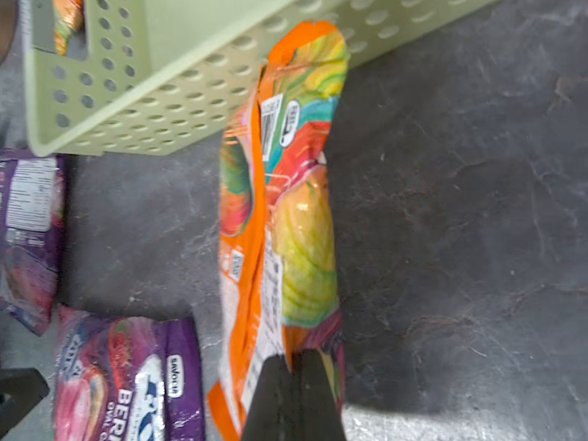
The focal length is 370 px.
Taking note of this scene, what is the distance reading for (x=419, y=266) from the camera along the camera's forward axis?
0.566ft

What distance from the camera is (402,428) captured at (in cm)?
17.9

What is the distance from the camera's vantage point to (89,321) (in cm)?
28.9

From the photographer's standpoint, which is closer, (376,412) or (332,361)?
(332,361)

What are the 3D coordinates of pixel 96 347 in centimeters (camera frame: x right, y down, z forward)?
(-14.4, 8.4, 27.5)

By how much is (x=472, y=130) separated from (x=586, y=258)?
0.06 m

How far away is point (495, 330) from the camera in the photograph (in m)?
0.16

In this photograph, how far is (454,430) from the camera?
167mm

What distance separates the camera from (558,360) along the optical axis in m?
0.15

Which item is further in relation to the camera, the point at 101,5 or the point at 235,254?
the point at 101,5

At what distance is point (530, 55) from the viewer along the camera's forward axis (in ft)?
0.48

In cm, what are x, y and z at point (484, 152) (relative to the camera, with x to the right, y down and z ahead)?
(8.2, -2.8, 15.6)

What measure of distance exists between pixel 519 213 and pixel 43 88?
0.26m

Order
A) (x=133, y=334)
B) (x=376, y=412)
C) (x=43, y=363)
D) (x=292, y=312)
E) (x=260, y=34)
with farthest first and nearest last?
(x=43, y=363) > (x=133, y=334) > (x=376, y=412) > (x=260, y=34) > (x=292, y=312)

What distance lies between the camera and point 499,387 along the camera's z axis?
0.516 ft

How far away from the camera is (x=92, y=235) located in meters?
0.32

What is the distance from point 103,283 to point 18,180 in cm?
13.6

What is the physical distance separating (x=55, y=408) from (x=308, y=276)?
0.29 meters

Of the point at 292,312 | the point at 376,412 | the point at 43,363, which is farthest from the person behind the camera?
the point at 43,363

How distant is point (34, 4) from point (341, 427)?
0.27 meters

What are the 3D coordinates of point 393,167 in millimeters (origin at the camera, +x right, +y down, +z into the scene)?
(49, -25, 177)

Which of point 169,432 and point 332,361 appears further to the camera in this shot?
point 169,432

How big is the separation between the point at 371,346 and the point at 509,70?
0.13m
